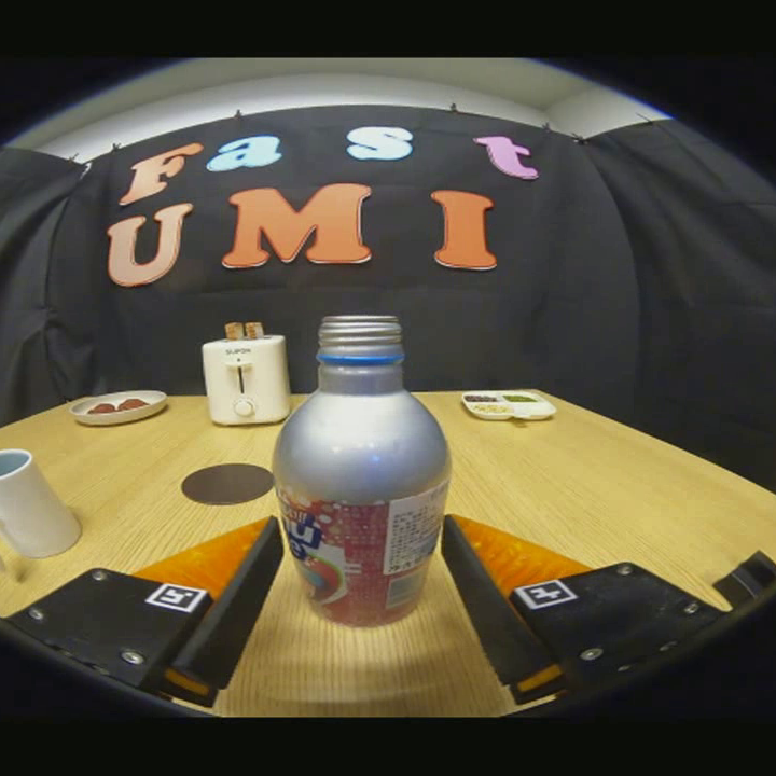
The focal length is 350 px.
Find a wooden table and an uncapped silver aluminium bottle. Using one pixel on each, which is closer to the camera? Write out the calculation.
Wooden table: at (622, 485), depth ~ 28.1 cm
Uncapped silver aluminium bottle: at (361, 474), depth ~ 10.7 cm
Comparison: 10.7 < 28.1
Closer: uncapped silver aluminium bottle
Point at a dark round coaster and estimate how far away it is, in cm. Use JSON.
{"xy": [227, 484], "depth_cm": 34.7}
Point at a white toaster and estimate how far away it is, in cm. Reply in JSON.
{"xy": [244, 377], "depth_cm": 53.8}
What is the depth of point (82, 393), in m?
0.825
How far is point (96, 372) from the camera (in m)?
0.826
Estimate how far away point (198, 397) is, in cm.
78.2
